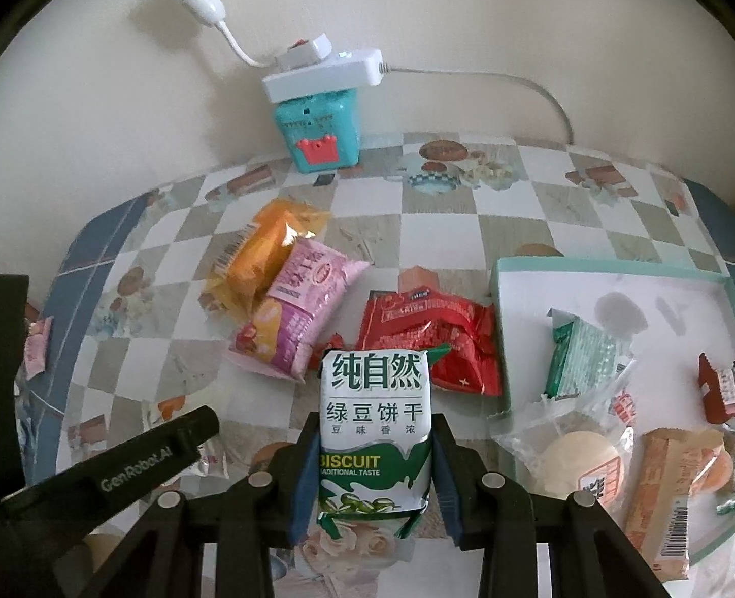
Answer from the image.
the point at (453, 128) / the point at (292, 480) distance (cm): 38.9
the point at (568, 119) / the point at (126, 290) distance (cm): 57.7
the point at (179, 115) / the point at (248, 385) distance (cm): 37.7
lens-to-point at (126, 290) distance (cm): 29.1
